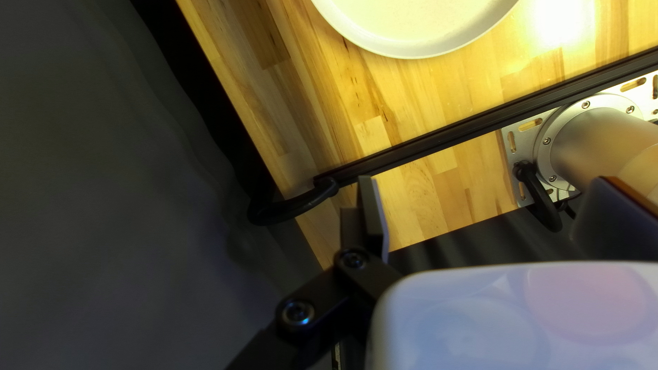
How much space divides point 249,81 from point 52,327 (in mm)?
288

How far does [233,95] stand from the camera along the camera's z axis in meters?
0.417

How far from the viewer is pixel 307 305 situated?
95 mm

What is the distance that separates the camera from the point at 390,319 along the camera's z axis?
0.072 meters

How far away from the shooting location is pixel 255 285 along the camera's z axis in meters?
0.486

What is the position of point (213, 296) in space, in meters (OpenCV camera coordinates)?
(-0.129, 0.116, 0.413)

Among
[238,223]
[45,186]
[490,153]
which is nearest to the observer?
[45,186]

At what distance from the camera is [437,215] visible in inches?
19.72

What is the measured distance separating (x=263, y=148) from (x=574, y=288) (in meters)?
0.404

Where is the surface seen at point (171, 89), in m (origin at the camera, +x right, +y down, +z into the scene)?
(-0.186, -0.124, 0.436)

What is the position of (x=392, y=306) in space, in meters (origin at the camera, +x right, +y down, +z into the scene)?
(0.013, 0.023, 0.074)

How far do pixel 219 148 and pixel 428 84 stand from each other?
0.275m

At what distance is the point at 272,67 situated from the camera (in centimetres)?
40.4

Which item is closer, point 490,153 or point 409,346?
point 409,346

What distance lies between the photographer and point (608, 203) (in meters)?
0.132

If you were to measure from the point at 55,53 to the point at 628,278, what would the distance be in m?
0.439

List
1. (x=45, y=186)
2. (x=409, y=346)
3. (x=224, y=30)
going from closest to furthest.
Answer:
(x=409, y=346) → (x=45, y=186) → (x=224, y=30)

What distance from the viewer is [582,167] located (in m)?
0.390

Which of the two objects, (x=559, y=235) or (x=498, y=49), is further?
(x=559, y=235)

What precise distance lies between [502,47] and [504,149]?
0.398ft

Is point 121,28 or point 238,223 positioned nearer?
point 121,28

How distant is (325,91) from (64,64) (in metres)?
0.257

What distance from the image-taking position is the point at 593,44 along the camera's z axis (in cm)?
40.2
